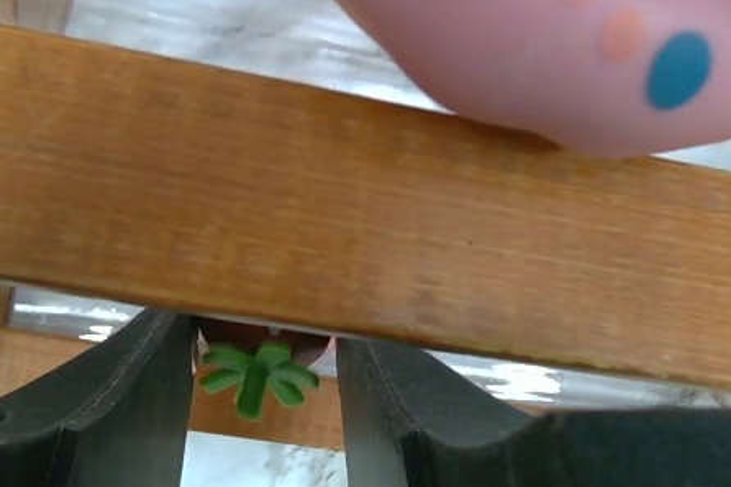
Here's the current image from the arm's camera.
| fingertips → the leafy toy at (x=253, y=384) | 0.9 in |
